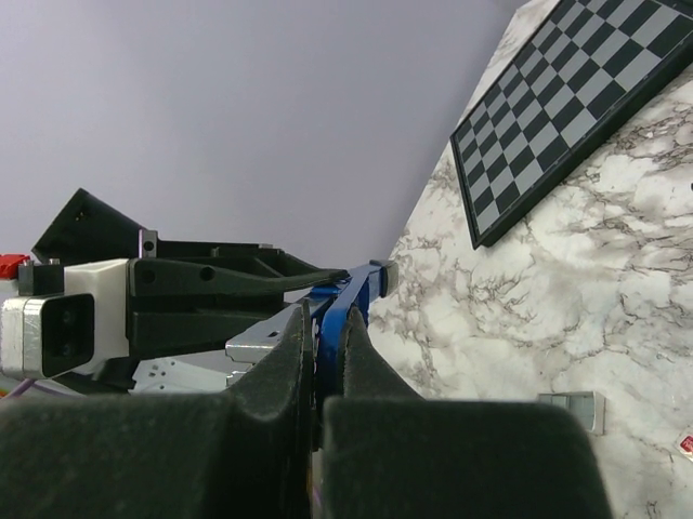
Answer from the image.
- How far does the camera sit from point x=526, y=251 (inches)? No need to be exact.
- 19 inches
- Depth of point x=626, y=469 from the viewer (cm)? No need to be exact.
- 29 centimeters
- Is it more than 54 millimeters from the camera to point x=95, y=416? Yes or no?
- No
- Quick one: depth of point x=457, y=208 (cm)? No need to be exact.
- 68 centimeters
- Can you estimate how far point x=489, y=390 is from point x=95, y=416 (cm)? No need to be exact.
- 46 centimeters
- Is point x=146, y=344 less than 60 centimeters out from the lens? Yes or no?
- Yes
